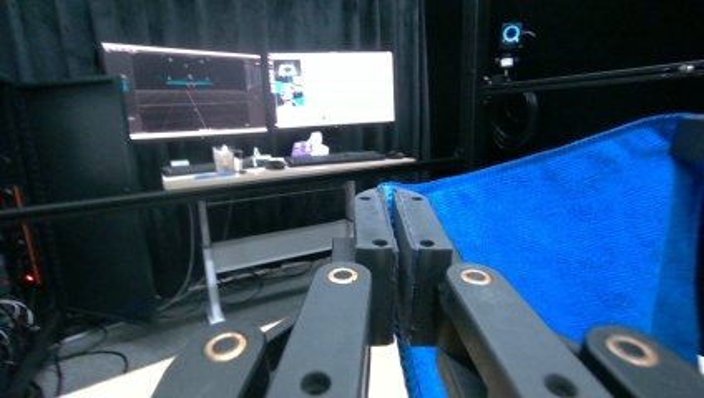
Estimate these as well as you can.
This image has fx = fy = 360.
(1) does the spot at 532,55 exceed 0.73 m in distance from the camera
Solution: yes
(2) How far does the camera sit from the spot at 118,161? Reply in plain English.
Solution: Measured from the camera, the spot at 118,161 is 1.33 m away.
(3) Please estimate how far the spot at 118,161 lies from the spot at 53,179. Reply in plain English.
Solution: Measured in 3D, the distance from the spot at 118,161 to the spot at 53,179 is 0.42 m.
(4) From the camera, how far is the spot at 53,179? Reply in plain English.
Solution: The distance from the camera to the spot at 53,179 is 1.50 m.
